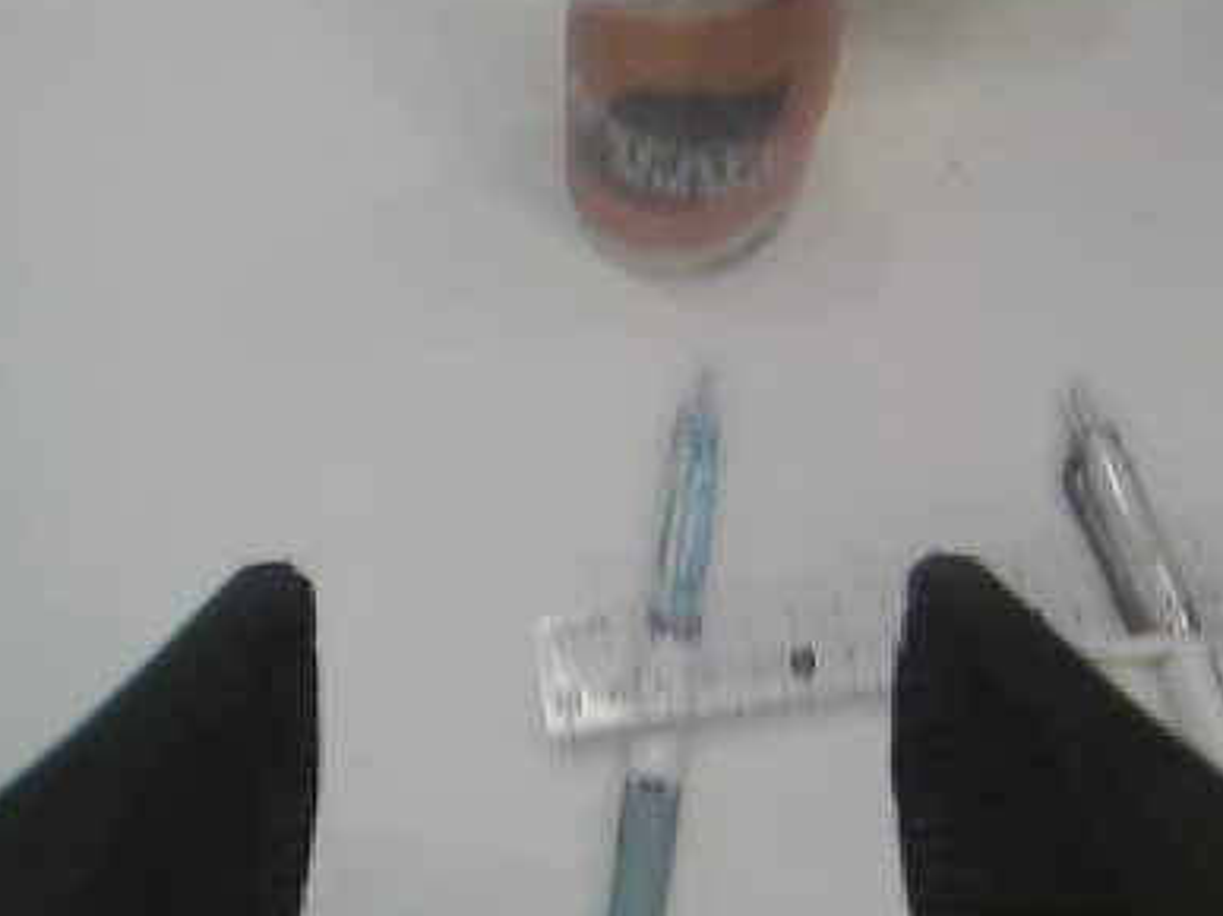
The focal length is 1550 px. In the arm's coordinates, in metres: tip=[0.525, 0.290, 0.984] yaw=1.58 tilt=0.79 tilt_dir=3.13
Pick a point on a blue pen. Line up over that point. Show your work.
Blue pen: pixel (655, 772)
Going straight down, the gripper lands at: (560, 857)
Offset right in the picture ≈ 0.019 m
Offset up in the picture ≈ 0.016 m
Picture right, in the arm's axes = (cos(yaw), sin(yaw)) = (cos(1.58), sin(1.58)) = (-0.009, 1.000)
Picture up, in the arm's axes = (-sin(yaw), cos(yaw)) = (-1.000, -0.009)
Move = offset right × picture right + offset up × picture up = 0.019 × (-0.009, 1.000) + 0.016 × (-1.000, -0.009) = (-0.016, 0.019) m
Target = tip + move = (0.525, 0.290) + (-0.016, 0.019) = (0.509, 0.309) m
Distance to move = √((-0.016)² + 0.019²) = 0.025 m
Already lined up (within 0.02 m)? 0.025 ≥ 0.02, so no
